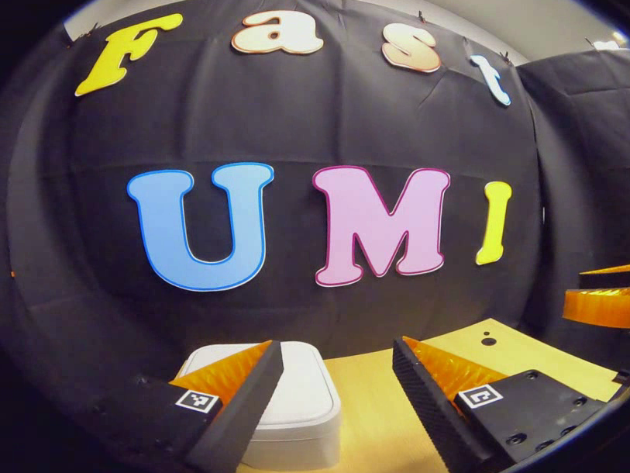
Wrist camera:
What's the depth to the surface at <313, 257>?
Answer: about 56.7 cm
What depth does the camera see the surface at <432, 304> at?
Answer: about 67.7 cm
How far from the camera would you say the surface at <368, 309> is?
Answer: about 63.7 cm
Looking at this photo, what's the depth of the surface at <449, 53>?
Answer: about 51.6 cm
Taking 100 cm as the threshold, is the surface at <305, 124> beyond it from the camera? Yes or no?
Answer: no
